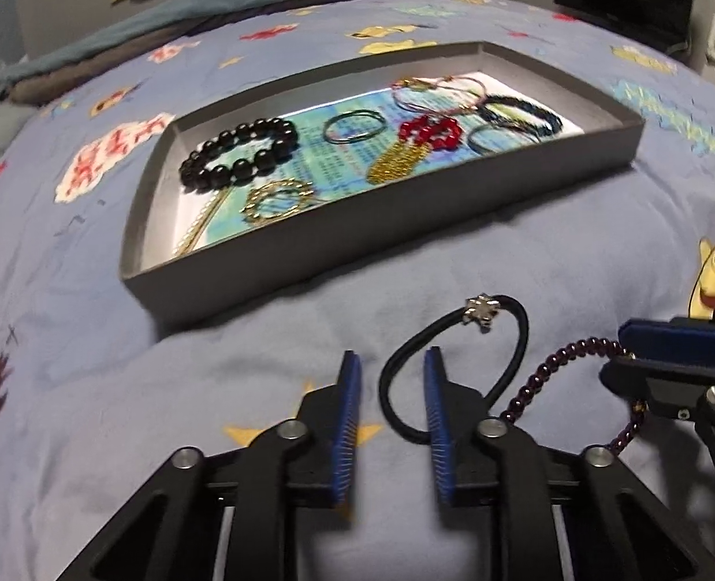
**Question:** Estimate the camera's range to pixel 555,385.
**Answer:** 0.107m

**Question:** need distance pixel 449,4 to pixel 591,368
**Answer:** 0.917m

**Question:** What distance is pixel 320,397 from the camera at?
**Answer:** 0.099m

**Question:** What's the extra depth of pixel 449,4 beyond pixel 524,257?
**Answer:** 0.505m

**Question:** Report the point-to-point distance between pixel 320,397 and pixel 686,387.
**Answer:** 0.121m

